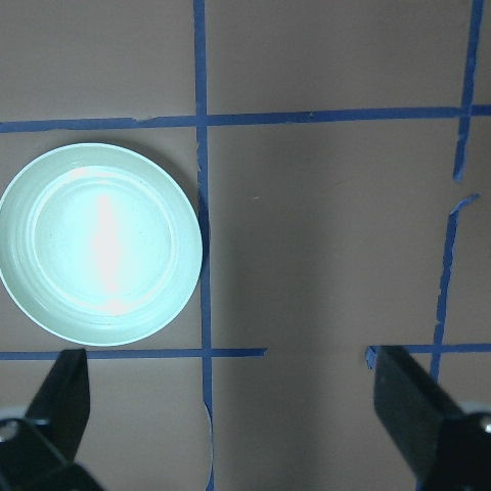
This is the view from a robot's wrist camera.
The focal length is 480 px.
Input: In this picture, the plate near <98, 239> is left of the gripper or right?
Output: left
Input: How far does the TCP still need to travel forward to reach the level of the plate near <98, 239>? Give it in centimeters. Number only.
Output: 31.0
